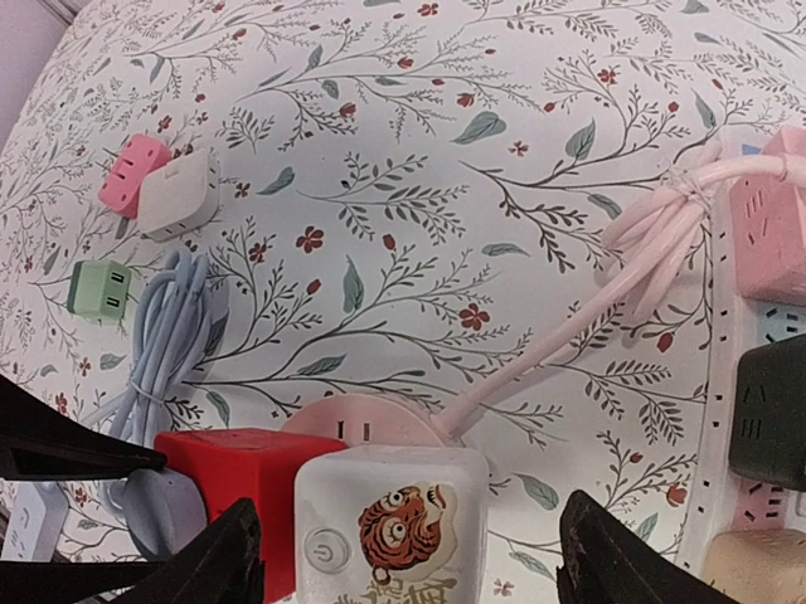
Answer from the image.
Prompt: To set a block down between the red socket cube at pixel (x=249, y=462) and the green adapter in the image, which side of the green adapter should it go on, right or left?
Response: right

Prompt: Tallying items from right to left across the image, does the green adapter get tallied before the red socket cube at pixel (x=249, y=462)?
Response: no

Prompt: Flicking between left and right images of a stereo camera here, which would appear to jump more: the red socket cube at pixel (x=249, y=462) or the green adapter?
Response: the red socket cube

